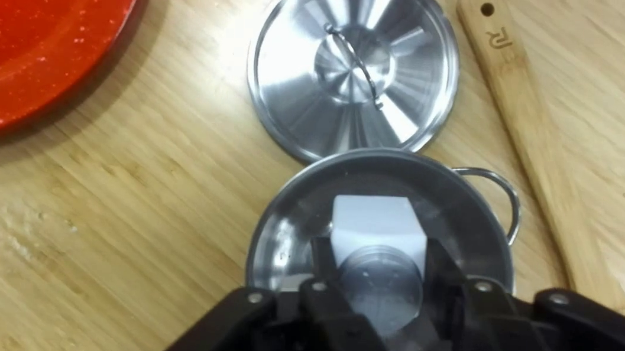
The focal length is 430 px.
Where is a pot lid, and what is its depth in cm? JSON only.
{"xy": [352, 79], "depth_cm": 25.2}
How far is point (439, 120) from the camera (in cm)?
24.8
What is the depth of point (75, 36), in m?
0.25
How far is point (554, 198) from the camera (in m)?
0.24
